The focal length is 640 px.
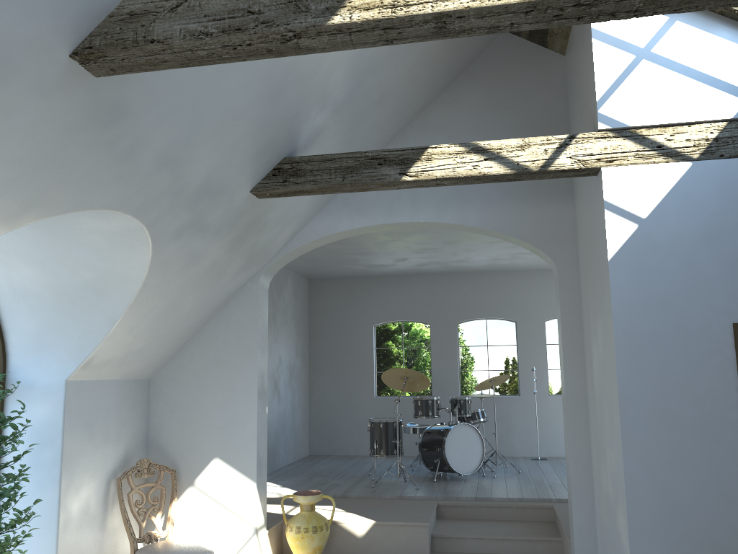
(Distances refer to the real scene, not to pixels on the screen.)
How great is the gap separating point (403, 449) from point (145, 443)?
11.8ft

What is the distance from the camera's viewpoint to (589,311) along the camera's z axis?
475 centimetres

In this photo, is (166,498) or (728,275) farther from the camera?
(166,498)

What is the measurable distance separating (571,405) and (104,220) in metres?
3.68

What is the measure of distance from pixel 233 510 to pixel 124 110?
369 cm

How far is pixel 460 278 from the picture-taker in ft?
34.6

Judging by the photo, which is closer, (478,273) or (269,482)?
(269,482)

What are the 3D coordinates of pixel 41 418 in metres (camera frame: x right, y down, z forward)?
(-2.36, 1.02, 4.61)

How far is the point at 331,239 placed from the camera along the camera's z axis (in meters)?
5.82

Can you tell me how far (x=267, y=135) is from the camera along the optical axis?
161 inches

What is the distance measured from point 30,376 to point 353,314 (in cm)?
650

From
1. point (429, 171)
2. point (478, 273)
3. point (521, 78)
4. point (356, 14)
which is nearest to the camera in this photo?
point (356, 14)

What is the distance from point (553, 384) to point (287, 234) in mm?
6213

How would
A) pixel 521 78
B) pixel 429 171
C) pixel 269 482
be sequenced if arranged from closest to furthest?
pixel 429 171 < pixel 521 78 < pixel 269 482

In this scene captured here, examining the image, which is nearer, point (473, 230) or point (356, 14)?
point (356, 14)

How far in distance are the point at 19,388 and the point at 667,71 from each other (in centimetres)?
497

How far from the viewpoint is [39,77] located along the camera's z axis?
254cm

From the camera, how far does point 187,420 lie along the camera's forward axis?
222 inches

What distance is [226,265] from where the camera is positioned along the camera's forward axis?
16.8 ft

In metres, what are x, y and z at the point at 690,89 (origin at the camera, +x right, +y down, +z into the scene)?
(2.02, -1.18, 4.01)

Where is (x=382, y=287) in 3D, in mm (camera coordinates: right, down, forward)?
(225, 176, 10762)

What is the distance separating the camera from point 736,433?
3.68 m

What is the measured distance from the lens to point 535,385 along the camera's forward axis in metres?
9.80
